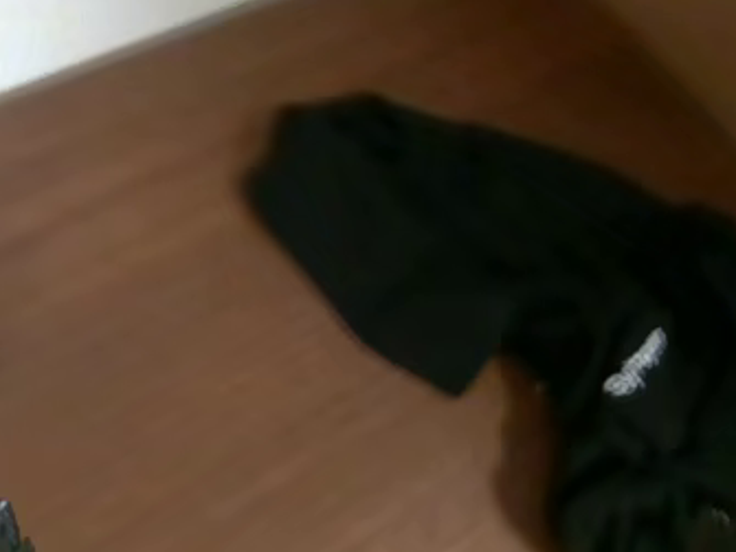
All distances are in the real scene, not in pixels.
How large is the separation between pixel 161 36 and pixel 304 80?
0.099 metres

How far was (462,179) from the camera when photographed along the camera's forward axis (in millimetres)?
417

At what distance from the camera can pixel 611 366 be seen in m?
0.345

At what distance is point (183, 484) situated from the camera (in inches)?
13.28

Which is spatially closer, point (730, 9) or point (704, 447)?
point (704, 447)

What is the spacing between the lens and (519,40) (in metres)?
0.505

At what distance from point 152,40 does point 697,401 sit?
389mm

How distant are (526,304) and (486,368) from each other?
0.041 m

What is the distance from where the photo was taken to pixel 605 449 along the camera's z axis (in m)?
0.336

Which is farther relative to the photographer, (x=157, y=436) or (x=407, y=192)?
(x=407, y=192)

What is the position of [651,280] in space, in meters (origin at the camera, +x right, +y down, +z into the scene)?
(0.152, 0.002, 0.386)

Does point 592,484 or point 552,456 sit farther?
point 552,456

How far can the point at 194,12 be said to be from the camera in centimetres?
46.7

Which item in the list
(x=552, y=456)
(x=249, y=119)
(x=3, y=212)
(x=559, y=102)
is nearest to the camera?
(x=552, y=456)

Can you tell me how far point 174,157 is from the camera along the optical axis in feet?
1.397

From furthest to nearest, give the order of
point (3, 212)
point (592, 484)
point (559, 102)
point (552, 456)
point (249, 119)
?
point (559, 102), point (249, 119), point (3, 212), point (552, 456), point (592, 484)

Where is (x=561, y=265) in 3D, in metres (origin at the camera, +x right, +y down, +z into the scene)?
(0.104, -0.006, 0.385)

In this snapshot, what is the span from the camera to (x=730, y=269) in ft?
1.254

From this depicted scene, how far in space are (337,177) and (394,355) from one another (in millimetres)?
107

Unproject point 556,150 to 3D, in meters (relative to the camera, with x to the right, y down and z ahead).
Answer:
(0.116, -0.077, 0.440)

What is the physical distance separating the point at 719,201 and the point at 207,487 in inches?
13.92

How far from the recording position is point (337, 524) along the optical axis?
1.103 feet

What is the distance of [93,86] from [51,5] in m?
0.055
